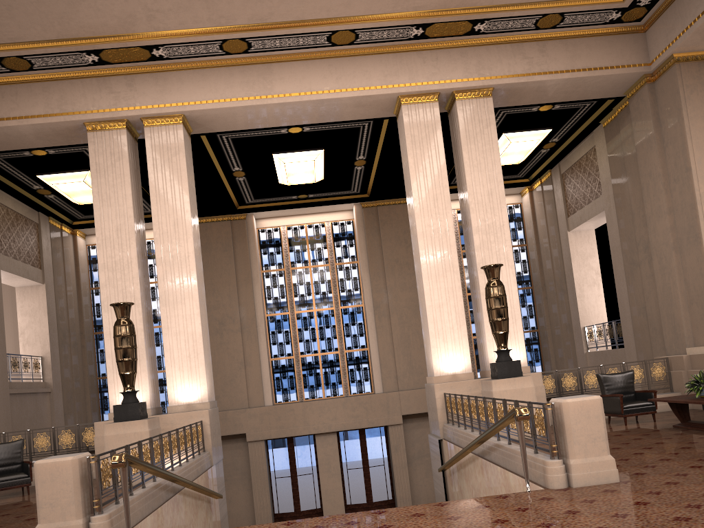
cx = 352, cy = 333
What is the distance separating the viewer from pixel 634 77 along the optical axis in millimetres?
11624

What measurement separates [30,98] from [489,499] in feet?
34.4

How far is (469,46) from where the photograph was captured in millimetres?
11292

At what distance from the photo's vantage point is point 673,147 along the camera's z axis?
11209mm

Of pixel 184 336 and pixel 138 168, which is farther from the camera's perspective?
pixel 138 168

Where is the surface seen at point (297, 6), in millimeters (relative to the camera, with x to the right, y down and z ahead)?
(-888, -5313, 9841)

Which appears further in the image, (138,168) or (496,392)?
(138,168)

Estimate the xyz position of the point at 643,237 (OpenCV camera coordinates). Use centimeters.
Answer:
(601, -198, 1248)

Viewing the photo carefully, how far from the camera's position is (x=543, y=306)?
59.2 ft

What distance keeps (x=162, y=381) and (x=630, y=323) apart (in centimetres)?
1275

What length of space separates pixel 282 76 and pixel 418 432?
1068 centimetres

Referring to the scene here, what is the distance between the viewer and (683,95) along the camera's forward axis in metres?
10.9

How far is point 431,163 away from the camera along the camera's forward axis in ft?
37.0

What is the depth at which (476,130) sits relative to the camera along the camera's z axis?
1136 cm

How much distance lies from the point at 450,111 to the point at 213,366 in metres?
9.69

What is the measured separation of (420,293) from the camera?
452 inches

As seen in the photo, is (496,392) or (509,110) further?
(509,110)

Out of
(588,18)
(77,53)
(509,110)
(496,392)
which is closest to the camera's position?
(496,392)

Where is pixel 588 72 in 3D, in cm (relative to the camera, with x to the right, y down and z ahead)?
(443, -490, 1137)

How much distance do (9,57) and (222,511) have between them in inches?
338

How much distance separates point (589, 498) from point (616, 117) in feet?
35.0

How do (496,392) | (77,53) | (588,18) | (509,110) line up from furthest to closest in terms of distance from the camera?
(509,110), (588,18), (77,53), (496,392)

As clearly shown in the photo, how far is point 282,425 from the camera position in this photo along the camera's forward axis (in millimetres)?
17053
